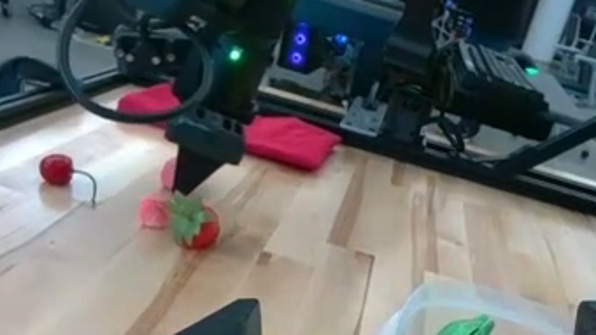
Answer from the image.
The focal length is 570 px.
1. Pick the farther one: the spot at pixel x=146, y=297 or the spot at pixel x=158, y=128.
spot at pixel x=158, y=128
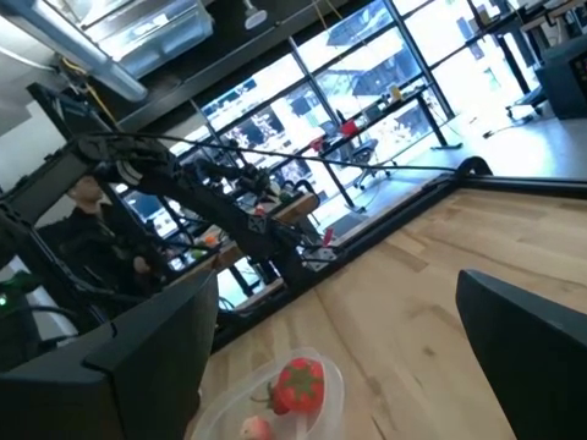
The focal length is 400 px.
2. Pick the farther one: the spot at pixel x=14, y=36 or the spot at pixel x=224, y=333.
spot at pixel x=14, y=36
